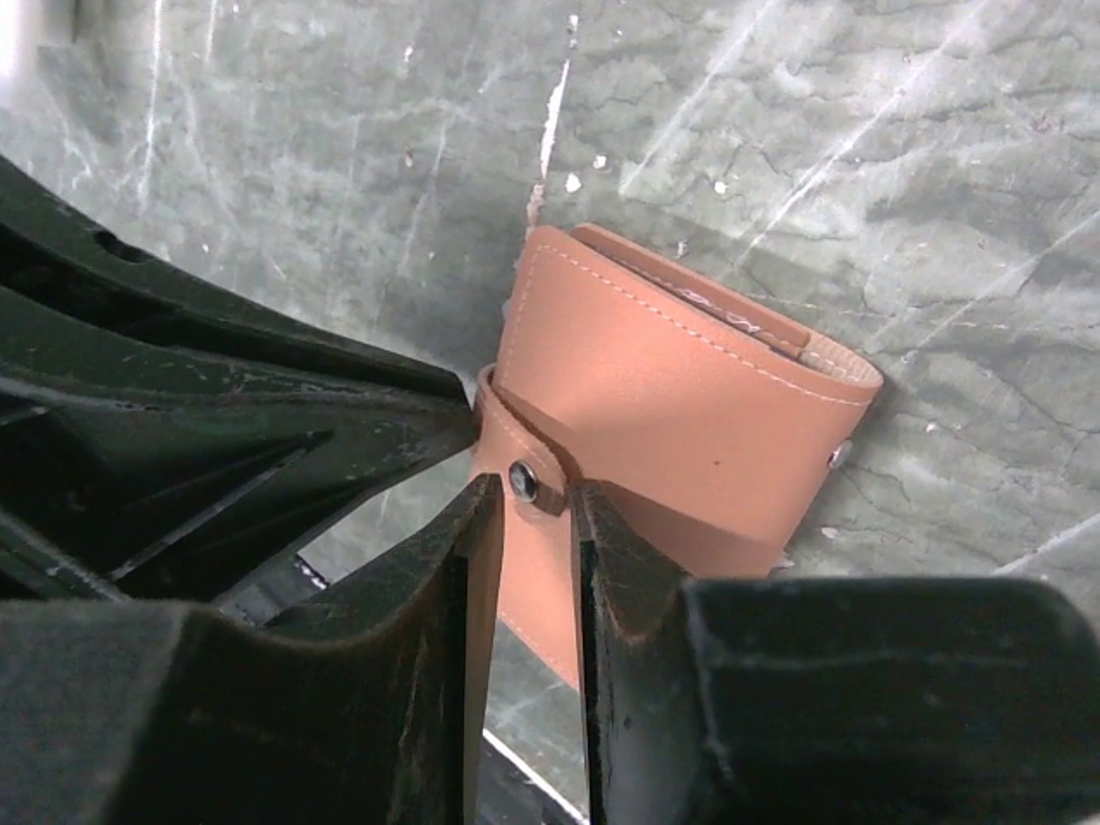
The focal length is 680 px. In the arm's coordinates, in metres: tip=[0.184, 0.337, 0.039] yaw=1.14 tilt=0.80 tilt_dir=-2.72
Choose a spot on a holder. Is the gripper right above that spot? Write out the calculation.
Holder: at (688, 387)
Going straight down, the gripper lands at: (554, 480)
Gap right in the image ≈ 0.028 m
Gap up in the image ≈ 0.027 m
Image right, in the arm's axes = (cos(yaw), sin(yaw)) = (cos(1.14), sin(1.14)) = (0.418, 0.909)
Image up, in the arm's axes = (-sin(yaw), cos(yaw)) = (-0.909, 0.418)
Move = gap right * image right + gap up * image up = 0.028 * (0.418, 0.909) + 0.027 * (-0.909, 0.418) = (-0.013, 0.037) m
Goal = tip + move = (0.184, 0.337) + (-0.013, 0.037) = (0.171, 0.374) m
Distance to move = sqrt((-0.013)^2 + 0.037^2) = 0.039 m
Lined up (within 0.02 m)? 0.039 >= 0.02, so no
